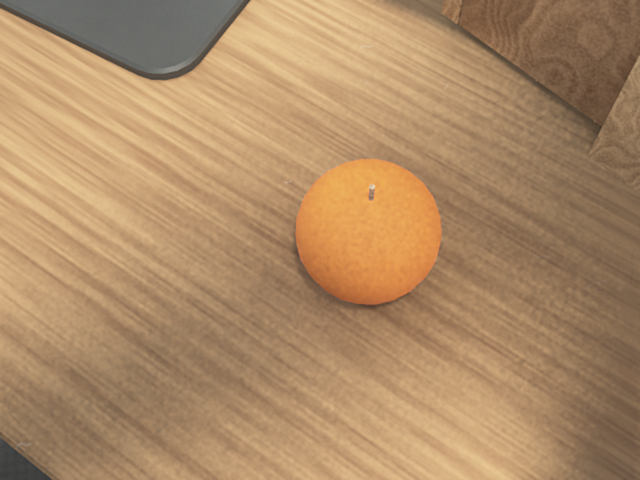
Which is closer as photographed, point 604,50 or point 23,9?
point 604,50

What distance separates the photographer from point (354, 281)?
1.193 ft

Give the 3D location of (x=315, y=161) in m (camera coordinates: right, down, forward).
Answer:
(-0.002, -0.042, 0.443)

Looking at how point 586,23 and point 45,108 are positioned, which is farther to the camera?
point 45,108

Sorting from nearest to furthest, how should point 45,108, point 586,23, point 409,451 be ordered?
point 409,451 → point 586,23 → point 45,108

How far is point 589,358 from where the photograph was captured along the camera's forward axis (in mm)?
392

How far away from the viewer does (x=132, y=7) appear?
48.0 centimetres

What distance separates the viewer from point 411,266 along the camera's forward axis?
36.4 centimetres

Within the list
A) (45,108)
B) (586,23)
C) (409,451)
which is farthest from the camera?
(45,108)

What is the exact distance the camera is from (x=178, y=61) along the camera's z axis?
462mm

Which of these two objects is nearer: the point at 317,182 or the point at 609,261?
the point at 317,182

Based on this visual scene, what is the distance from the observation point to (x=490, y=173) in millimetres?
439

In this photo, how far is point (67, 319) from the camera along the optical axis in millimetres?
404

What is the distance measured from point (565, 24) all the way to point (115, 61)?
0.246 meters

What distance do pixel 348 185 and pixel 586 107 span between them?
0.157 metres

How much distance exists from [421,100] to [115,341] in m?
0.210

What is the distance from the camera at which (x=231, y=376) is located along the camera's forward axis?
39.0 centimetres

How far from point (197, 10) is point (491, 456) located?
295 millimetres

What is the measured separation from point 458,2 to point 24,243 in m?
0.267

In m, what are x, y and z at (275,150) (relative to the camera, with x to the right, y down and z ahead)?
(-0.024, -0.049, 0.447)

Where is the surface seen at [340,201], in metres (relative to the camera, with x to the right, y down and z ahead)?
(0.009, -0.017, 0.362)

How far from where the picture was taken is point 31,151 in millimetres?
448

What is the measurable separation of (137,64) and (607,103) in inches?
10.04
